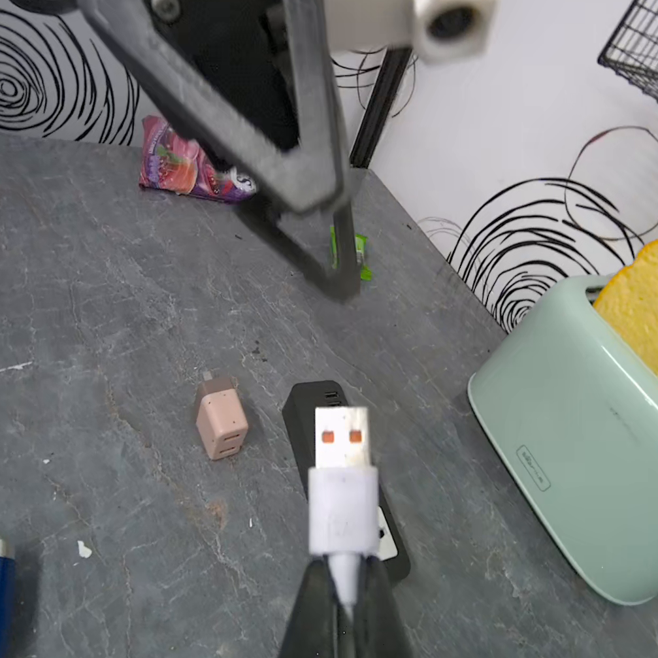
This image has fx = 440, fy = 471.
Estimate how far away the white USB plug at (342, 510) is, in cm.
9.1
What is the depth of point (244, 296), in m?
0.468
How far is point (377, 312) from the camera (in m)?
0.530
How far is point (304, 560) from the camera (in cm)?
31.4
